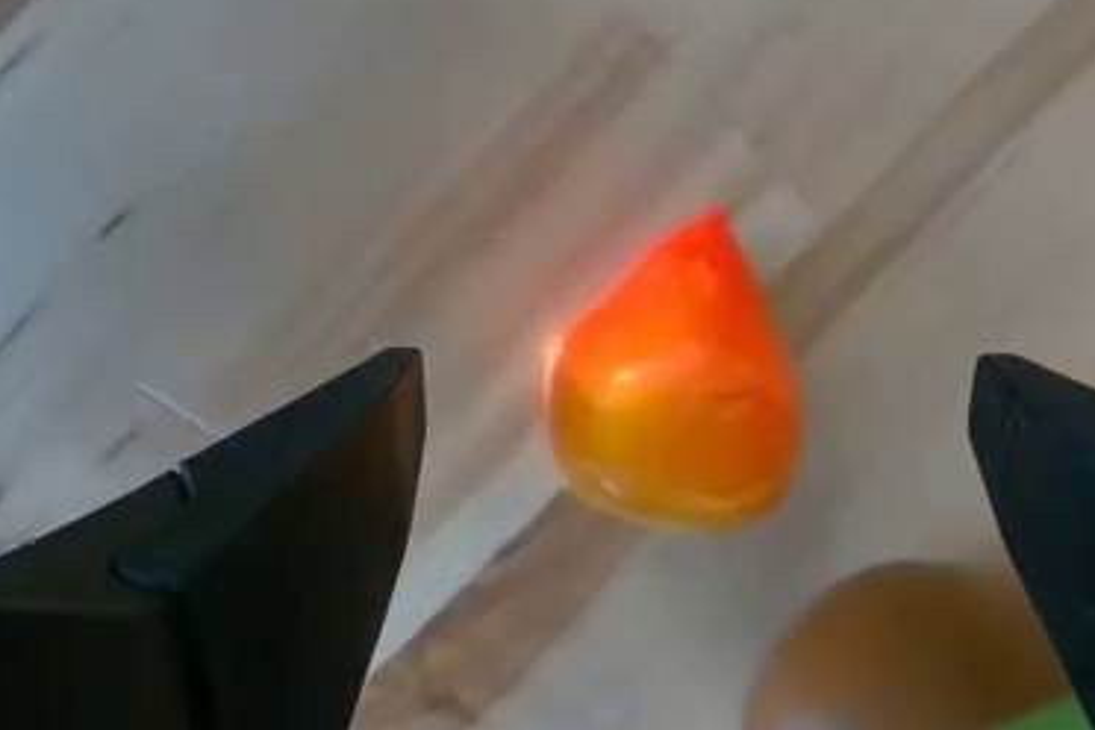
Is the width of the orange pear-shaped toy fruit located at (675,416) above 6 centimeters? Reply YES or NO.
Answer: NO
